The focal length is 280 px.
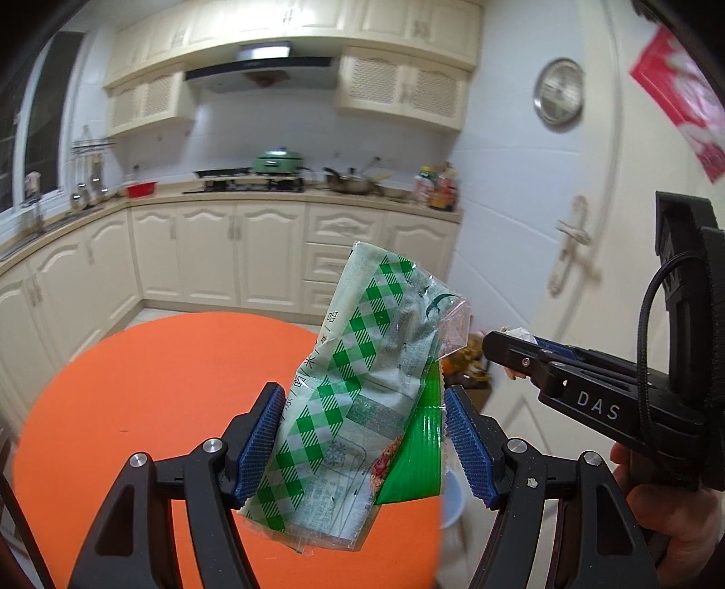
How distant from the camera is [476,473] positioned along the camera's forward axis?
0.247 feet

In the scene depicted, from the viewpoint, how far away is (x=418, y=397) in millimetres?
110

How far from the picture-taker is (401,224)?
150.2 cm

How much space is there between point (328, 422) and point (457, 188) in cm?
179.6

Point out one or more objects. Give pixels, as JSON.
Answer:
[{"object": "round orange table", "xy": [150, 385]}]

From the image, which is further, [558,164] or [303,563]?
[558,164]

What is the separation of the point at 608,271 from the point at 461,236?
3.710ft

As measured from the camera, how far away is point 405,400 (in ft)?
0.354

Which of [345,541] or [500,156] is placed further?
[500,156]

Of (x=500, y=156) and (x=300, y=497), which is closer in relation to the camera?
(x=300, y=497)

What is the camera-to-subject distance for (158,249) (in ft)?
4.765

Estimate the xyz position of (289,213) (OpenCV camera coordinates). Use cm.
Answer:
(-41.2, -58.1, 144.0)

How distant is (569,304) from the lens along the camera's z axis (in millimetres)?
563

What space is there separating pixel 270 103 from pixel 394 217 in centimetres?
130.6

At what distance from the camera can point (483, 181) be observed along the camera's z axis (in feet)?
4.169

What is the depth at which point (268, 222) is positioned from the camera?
4.769 ft

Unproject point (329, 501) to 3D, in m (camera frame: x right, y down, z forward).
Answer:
(-0.013, 0.065, 0.088)

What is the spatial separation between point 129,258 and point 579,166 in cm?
238.3
